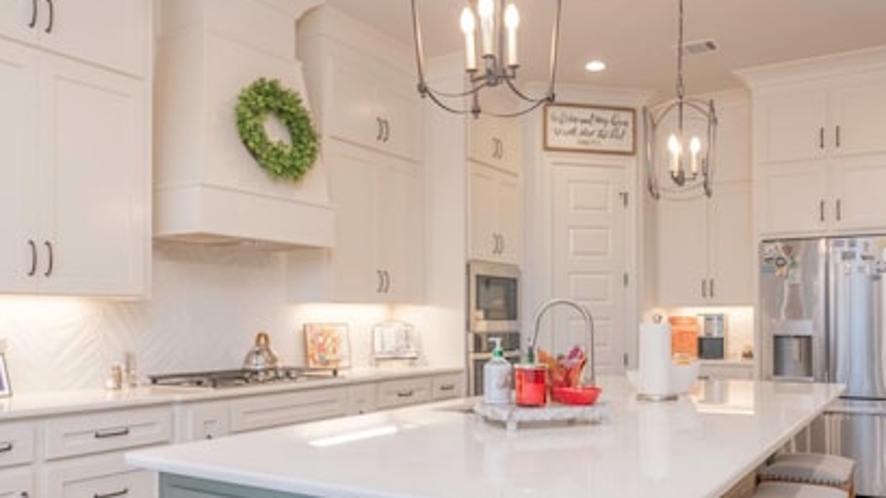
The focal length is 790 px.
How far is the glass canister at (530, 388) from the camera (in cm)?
226.2
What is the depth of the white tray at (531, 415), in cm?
217.2
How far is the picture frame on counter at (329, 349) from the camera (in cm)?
466.0
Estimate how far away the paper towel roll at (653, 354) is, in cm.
282.0
